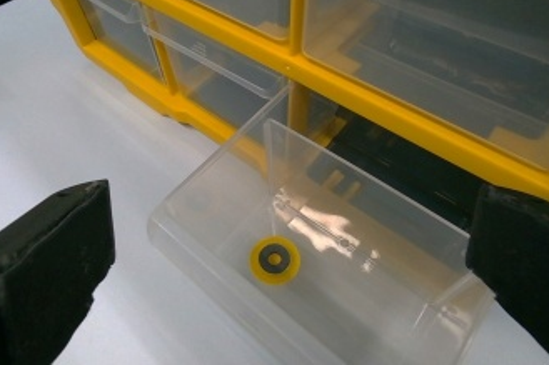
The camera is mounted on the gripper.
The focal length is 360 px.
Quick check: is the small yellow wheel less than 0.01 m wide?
No.
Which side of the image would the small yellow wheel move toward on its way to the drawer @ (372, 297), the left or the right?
right
